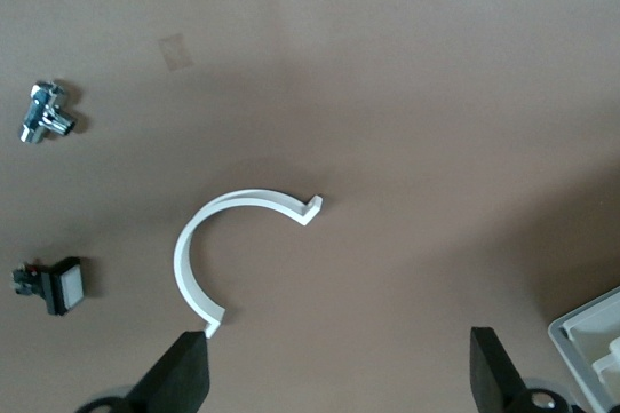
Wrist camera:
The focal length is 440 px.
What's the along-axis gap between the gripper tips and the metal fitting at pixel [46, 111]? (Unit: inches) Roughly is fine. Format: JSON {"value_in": 9}
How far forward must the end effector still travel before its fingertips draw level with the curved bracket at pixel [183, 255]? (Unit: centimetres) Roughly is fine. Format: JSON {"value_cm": 28}
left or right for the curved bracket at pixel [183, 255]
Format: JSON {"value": "left"}
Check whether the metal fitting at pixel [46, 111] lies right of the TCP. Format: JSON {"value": false}
